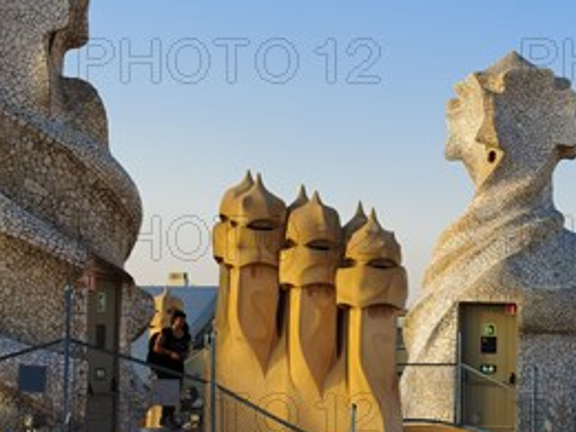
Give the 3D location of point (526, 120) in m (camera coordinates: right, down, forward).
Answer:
(3.37, -1.34, 18.20)

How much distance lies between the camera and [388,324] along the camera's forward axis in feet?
33.0

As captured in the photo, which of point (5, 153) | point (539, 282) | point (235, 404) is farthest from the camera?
point (539, 282)

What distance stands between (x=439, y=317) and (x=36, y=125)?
24.4 feet

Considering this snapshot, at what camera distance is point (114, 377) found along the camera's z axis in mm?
12526

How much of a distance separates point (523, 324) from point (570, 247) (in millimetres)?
1406

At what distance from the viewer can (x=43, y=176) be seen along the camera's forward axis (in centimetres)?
1178

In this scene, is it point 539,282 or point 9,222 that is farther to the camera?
point 539,282

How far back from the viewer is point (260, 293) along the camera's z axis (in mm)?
10084

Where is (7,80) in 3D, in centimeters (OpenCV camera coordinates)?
(-260, -125, 1200)

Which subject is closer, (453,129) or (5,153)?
(5,153)

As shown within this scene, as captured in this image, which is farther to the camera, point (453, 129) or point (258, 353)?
point (453, 129)

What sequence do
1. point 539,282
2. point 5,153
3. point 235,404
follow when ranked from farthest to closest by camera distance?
point 539,282
point 5,153
point 235,404

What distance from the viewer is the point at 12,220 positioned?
11.4 m

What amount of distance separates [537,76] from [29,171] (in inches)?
354

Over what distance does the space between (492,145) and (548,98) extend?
46.5 inches

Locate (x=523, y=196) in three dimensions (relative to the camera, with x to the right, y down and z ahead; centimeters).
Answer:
(329, -27, 1788)

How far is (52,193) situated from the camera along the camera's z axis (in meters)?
11.8

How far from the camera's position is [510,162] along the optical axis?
58.9ft

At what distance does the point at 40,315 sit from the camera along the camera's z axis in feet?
37.8

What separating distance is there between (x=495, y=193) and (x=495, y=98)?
53.2 inches

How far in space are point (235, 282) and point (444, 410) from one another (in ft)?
24.8

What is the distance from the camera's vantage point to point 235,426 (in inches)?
389
